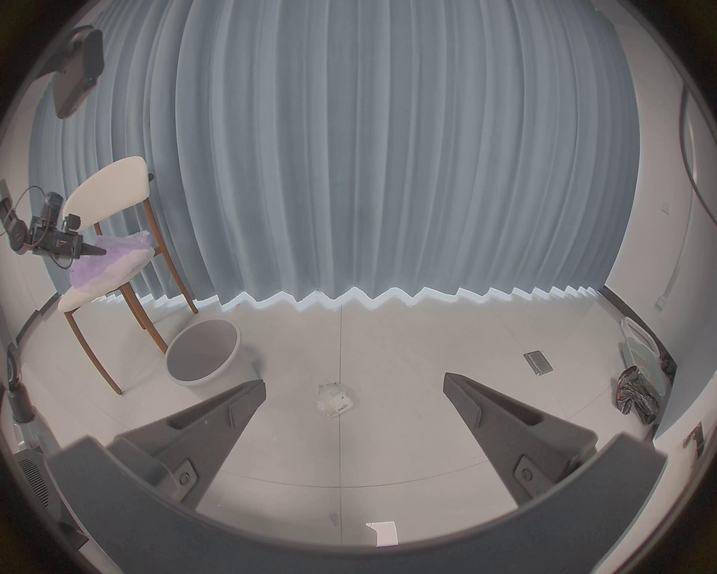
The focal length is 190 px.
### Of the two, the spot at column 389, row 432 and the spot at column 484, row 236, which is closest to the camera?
The spot at column 389, row 432

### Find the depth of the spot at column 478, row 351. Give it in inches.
Roughly 26.6 inches

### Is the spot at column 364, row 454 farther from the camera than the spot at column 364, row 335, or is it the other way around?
The spot at column 364, row 335

